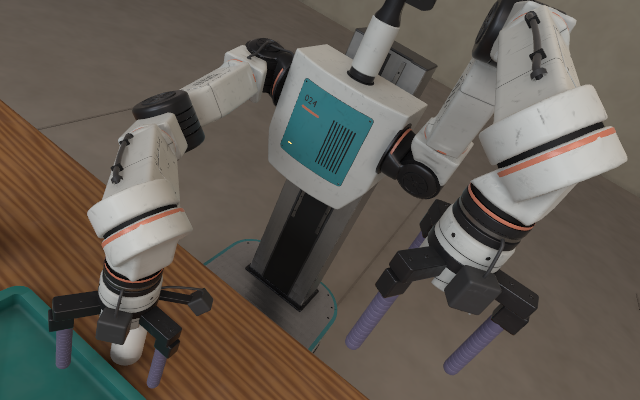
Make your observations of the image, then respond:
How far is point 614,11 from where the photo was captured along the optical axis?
15.494 feet

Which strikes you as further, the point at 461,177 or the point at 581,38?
the point at 581,38

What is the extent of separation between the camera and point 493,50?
1.905ft

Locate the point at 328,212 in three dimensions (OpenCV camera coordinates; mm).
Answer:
(26, 39, 1302)

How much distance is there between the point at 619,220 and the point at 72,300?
511.6 cm

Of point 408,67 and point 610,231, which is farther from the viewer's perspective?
point 610,231

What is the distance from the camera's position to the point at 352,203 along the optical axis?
1.250 metres

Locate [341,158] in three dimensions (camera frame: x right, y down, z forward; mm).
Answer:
(50, -97, 985)

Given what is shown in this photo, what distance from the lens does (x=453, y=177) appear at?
358.9cm

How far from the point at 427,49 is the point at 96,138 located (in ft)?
15.782

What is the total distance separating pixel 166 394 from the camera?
612mm

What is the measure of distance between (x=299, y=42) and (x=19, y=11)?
8.912 ft

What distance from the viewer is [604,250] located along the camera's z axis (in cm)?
361.1

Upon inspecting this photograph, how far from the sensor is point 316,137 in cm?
99.2

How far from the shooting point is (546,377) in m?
2.132

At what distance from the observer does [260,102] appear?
10.811 ft

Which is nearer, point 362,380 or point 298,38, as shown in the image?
point 362,380

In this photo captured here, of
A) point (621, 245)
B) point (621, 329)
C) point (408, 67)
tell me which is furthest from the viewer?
point (621, 245)

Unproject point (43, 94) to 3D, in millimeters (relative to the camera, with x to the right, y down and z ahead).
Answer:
(-1542, -588, 2349)

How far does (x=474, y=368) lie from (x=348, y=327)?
0.650 metres

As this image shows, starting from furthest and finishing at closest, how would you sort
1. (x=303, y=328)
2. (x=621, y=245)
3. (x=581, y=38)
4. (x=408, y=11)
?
(x=408, y=11)
(x=581, y=38)
(x=621, y=245)
(x=303, y=328)

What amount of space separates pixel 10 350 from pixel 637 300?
12.528 feet

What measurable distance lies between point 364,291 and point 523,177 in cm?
186.7
